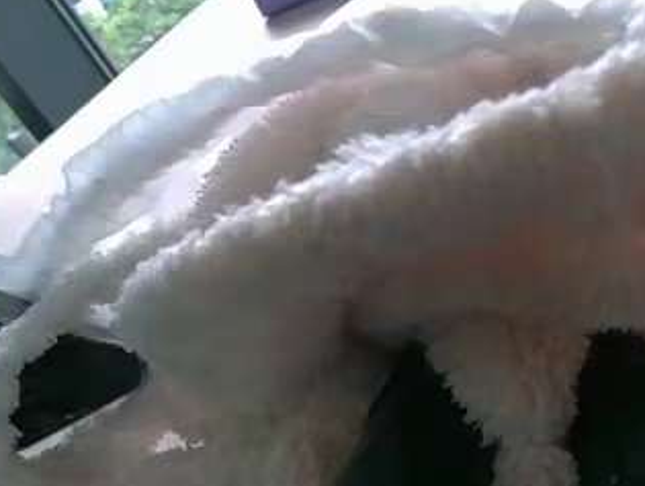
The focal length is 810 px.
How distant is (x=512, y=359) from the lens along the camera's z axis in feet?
0.212

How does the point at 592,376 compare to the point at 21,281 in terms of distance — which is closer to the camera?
the point at 592,376

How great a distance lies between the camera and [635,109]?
5.3 cm

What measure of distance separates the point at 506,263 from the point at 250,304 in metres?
0.022

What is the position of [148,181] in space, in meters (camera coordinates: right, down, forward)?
(-0.018, -0.006, 0.087)

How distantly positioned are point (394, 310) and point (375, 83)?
2.1cm

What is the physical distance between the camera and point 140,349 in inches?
3.23

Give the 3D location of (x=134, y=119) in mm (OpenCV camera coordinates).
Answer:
(-19, -13, 88)

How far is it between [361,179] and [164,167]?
1.16 inches

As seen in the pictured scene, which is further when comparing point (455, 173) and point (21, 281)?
point (21, 281)

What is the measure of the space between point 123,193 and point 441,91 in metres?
0.036

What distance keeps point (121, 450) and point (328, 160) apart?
4.7cm

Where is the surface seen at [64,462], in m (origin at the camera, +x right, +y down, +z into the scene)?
(-0.030, 0.026, 0.098)

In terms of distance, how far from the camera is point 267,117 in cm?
8.0

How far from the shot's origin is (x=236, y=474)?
0.085 metres

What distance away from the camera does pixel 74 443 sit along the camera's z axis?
0.327 ft

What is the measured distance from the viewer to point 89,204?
0.090 m

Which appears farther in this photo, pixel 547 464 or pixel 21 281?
pixel 21 281

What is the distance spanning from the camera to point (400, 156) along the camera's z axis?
61mm

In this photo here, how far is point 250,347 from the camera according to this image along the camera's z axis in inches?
3.01

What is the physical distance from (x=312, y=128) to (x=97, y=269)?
2.7cm
